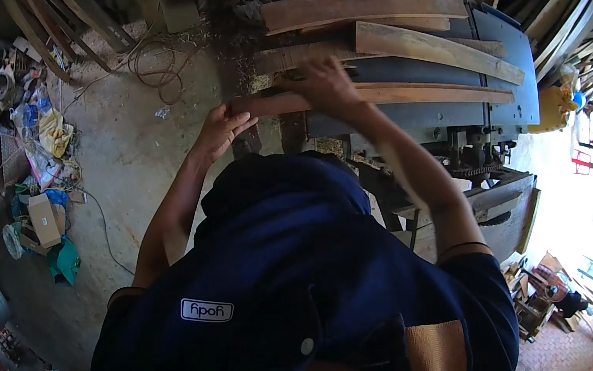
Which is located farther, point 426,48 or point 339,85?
point 426,48

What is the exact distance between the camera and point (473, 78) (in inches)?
19.67

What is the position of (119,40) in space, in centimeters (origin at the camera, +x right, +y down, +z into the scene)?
(-107.0, -85.8, 92.9)

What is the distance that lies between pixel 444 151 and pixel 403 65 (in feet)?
1.095

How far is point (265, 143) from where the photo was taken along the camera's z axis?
4.037 ft

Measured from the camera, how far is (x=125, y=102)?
3.432 feet

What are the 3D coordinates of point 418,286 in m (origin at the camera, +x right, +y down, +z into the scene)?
(0.093, 0.078, 0.154)

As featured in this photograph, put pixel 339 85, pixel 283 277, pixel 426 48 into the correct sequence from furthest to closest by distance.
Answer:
pixel 426 48, pixel 339 85, pixel 283 277

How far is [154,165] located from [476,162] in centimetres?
153.6

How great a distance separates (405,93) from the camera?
46.4 centimetres

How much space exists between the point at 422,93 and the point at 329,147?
2.628ft

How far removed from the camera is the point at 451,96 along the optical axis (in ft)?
1.574

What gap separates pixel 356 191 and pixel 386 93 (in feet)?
0.752

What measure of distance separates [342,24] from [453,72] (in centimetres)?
34.4

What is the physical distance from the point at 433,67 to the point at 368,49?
0.701ft

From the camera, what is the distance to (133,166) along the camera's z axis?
1.143 m

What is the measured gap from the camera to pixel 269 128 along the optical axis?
1.220 metres

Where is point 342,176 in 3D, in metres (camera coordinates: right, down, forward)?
(0.080, -0.016, 0.416)

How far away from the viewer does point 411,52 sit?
16.81 inches

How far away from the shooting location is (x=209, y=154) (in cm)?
39.3

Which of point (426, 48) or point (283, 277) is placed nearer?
point (283, 277)

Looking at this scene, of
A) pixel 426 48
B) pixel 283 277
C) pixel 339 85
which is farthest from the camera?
pixel 426 48
